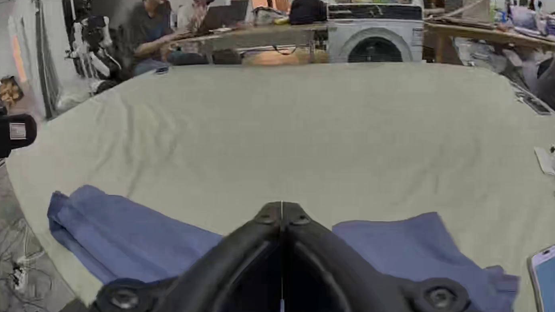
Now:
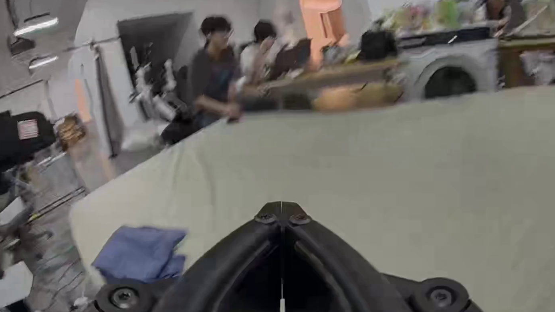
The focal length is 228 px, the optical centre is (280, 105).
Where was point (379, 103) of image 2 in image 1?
[306, 63]
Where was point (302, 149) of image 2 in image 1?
[218, 95]
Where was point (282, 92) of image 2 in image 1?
[210, 47]
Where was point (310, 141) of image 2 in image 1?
[228, 90]
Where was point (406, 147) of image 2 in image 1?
[315, 96]
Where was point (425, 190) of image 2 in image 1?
[324, 127]
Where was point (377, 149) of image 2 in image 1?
[288, 96]
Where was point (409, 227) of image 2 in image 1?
[302, 154]
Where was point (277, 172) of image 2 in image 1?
[191, 112]
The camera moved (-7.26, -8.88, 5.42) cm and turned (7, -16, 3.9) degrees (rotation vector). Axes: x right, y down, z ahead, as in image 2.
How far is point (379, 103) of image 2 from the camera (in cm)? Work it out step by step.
Same point in image 1: (306, 63)
Lens distortion: too large to triangulate
Estimated depth ≈ 134.5 cm
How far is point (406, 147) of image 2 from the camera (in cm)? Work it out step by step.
Same point in image 1: (315, 96)
Lens distortion: too large to triangulate
Estimated depth ≈ 63.4 cm
